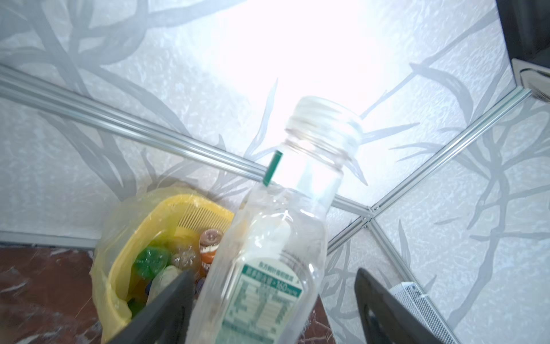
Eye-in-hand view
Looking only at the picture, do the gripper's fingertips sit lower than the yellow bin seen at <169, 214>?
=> Yes.
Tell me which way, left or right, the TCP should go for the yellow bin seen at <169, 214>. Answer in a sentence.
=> To line up with the yellow bin seen at <169, 214>, the gripper must shift left.
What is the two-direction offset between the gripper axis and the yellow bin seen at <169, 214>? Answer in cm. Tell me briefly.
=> The gripper should go 22.0 centimetres left and 17.4 centimetres down.
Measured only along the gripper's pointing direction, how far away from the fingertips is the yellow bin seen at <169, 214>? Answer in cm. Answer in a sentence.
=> For the fingertips to be even with the yellow bin seen at <169, 214>, the arm must advance 27.2 centimetres.
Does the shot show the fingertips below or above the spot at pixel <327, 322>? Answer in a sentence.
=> The fingertips appear above the spot at pixel <327, 322> in the shot.
